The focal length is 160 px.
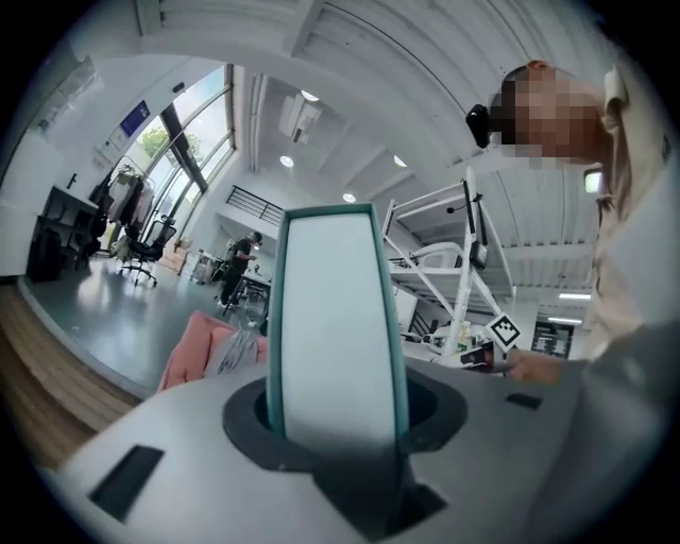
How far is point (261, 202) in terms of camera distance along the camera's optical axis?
19.055 ft

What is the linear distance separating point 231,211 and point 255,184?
5.020 feet

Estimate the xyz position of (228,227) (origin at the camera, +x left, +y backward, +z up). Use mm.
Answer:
(4778, -5915, 1919)

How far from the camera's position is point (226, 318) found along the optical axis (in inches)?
84.21

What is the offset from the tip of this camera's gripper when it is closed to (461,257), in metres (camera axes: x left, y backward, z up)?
(-0.697, -0.691, 0.141)

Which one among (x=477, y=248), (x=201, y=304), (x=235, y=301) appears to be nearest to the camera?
(x=477, y=248)

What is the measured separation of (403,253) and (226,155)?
6.56m

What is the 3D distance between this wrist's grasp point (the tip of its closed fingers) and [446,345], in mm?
567

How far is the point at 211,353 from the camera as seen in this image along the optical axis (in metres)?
0.61

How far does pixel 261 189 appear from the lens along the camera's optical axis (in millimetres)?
5775

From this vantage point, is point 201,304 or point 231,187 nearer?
point 201,304

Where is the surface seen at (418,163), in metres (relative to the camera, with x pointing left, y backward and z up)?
(-0.782, -1.339, 1.110)

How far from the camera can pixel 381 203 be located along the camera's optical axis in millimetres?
7001

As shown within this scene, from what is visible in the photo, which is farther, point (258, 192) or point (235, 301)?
point (258, 192)

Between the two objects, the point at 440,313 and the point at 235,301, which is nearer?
the point at 235,301

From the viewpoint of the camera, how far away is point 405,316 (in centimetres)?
402.0

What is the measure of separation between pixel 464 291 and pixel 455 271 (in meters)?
0.11

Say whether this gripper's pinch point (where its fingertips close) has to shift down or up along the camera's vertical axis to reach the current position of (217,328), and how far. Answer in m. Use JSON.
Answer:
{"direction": "down", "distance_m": 0.242}

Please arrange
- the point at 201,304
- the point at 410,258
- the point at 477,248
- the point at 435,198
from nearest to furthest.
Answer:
the point at 477,248
the point at 435,198
the point at 410,258
the point at 201,304

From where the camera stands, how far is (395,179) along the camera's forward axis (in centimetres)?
535.5

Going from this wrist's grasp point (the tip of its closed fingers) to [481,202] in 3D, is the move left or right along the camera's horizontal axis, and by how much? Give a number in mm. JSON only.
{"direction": "right", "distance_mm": 731}

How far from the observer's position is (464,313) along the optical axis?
1.640 ft

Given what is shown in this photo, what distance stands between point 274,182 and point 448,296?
7324mm

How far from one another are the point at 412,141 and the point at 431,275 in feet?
4.43

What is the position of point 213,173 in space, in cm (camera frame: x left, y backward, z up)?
(414.3, -388.0, 322.1)

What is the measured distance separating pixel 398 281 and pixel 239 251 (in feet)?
9.03

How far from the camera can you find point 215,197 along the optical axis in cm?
432.5
